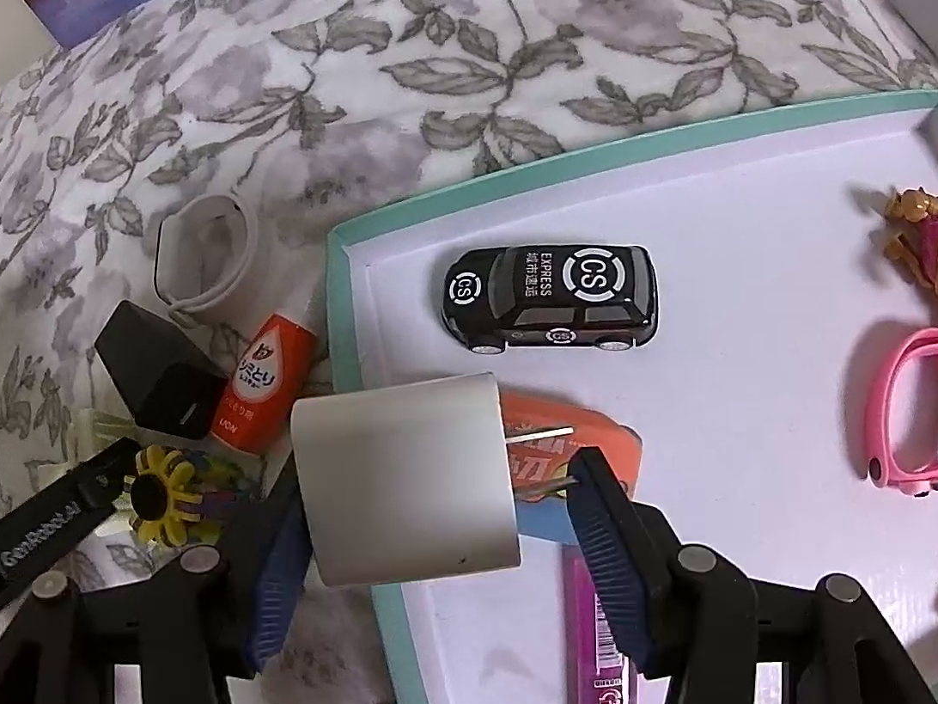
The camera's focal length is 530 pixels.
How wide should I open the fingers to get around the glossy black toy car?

0.032 m

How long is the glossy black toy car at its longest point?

0.070 m

